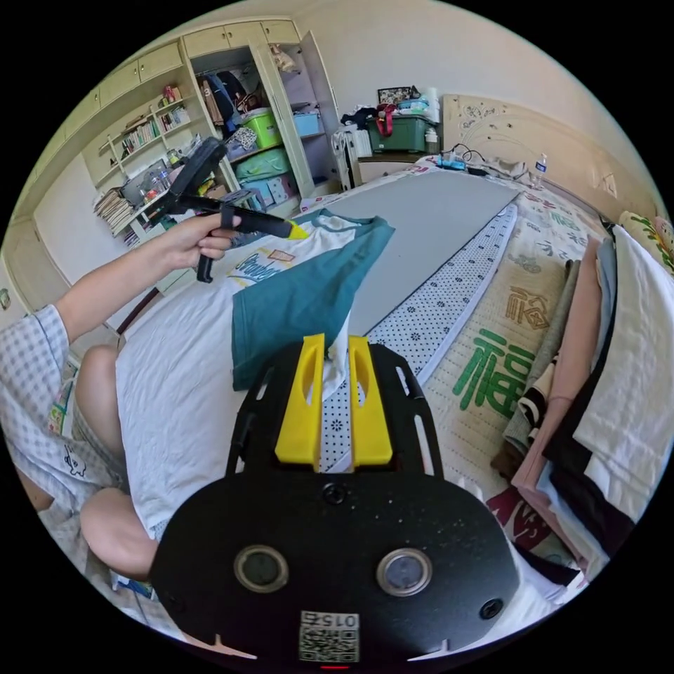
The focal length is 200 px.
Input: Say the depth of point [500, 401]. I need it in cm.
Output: About 20.2cm from the camera.
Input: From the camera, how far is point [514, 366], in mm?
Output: It's about 219mm away.
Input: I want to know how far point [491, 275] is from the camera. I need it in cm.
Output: 32.0cm, roughly.
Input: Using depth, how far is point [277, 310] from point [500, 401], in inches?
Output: About 15.1in apart.
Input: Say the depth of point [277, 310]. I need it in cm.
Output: It's roughly 35.2cm from the lens.
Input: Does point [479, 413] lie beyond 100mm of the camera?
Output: yep
